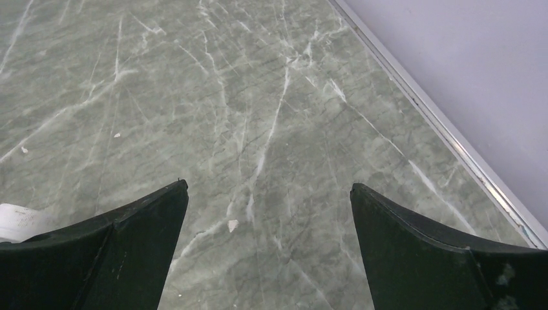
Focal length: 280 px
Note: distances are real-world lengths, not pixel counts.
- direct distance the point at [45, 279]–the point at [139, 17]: 13.6 inches
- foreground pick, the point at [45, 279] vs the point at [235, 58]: the point at [45, 279]
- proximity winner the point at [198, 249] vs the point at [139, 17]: the point at [198, 249]
